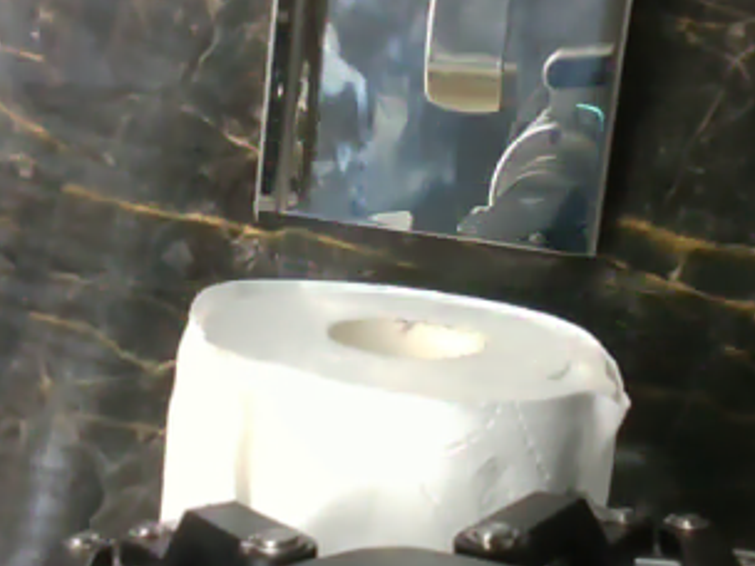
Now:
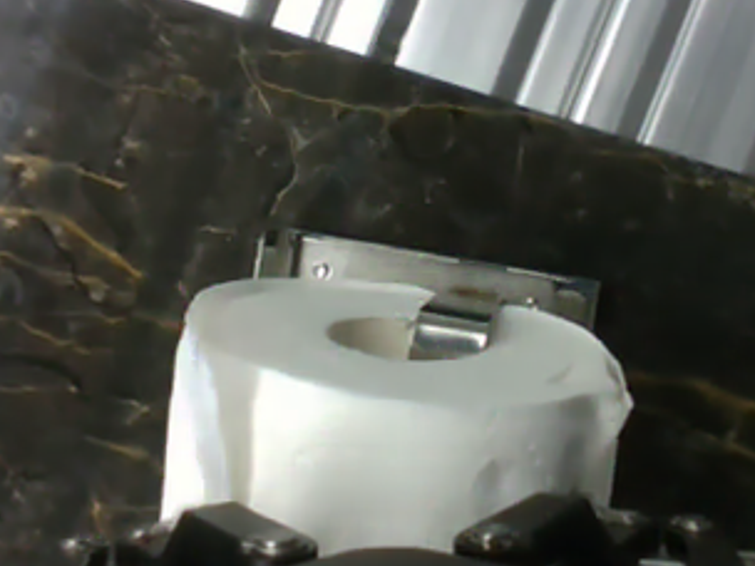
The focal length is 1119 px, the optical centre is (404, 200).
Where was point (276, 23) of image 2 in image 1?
out of view
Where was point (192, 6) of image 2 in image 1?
out of view
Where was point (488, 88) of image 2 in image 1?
out of view
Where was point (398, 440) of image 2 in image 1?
moved
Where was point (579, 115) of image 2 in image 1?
out of view
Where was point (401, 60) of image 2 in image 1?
out of view
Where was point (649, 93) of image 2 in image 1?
out of view
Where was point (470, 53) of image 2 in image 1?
out of view
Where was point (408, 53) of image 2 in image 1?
out of view
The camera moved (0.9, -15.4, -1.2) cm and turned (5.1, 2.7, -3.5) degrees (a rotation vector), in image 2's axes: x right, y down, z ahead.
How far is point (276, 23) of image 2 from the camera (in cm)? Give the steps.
In image 1: out of view, so can't triangulate
Depth by eye ≈ 34.1 cm
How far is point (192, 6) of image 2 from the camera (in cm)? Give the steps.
In image 1: out of view, so can't triangulate
Depth by eye ≈ 34.1 cm
